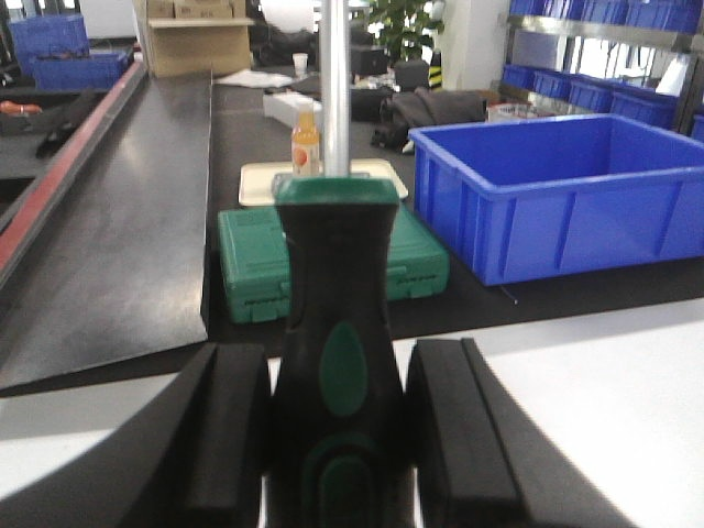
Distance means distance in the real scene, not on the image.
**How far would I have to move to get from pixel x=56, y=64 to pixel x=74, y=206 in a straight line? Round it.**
1.8 metres

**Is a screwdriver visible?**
yes

